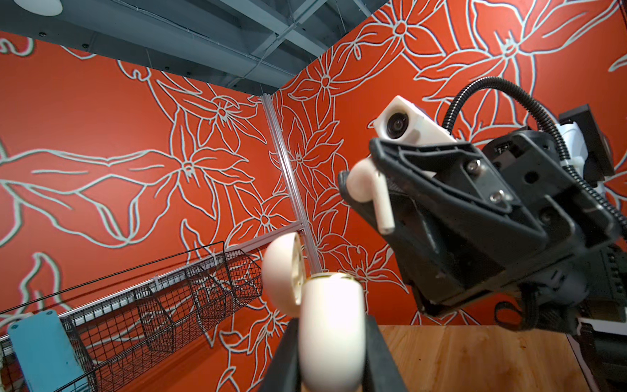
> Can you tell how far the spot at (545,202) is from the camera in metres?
0.101
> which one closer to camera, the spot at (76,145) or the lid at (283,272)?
lid at (283,272)
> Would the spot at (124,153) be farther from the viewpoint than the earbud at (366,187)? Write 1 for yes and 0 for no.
1
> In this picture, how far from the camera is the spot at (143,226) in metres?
0.612
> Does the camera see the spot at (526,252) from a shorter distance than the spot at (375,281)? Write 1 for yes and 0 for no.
1
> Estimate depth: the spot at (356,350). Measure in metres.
0.070
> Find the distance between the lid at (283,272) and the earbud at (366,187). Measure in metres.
0.045
